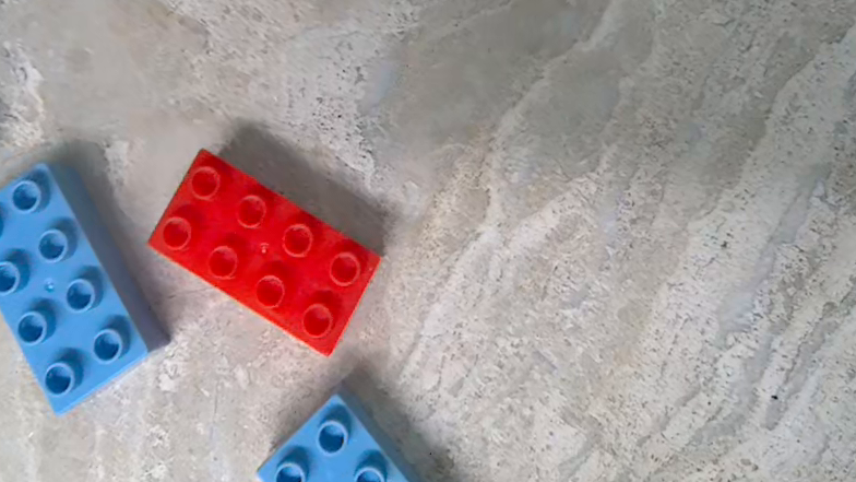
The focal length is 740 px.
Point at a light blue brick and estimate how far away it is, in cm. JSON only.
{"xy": [64, 292], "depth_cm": 21.2}
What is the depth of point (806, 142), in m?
0.24
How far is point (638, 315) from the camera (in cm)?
23.5
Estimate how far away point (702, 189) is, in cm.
24.0
